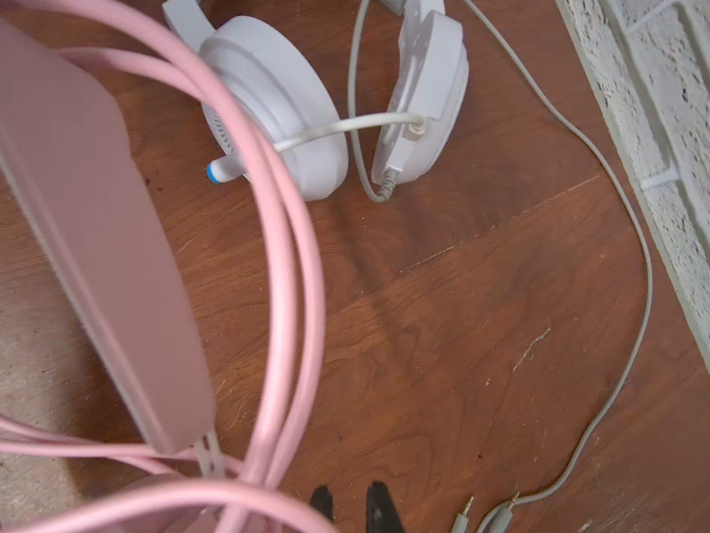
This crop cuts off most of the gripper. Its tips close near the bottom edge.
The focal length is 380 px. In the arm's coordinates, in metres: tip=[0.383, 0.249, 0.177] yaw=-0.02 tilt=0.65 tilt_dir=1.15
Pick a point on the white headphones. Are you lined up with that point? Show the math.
White headphones: at (254, 58)
Going straight down, the gripper lands at: (276, 402)
Gap right in the picture ≈ -0.022 m
Gap up in the picture ≈ 0.160 m
Picture right, in the arm's axes = (cos(yaw), sin(yaw)) = (cos(-0.02), sin(-0.02)) = (1.000, -0.020)
Picture up, in the arm's axes = (-sin(yaw), cos(yaw)) = (0.020, 1.000)
Move = gap right · picture right + gap up · picture up = -0.022 · (1.000, -0.020) + 0.160 · (0.020, 1.000) = (-0.019, 0.160) m
New position = tip + move = (0.383, 0.249) + (-0.019, 0.160) = (0.364, 0.409) m
Distance to move = √((-0.019)² + 0.160²) = 0.161 m
Lined up (within 0.02 m)? 0.161 ≥ 0.02, so no
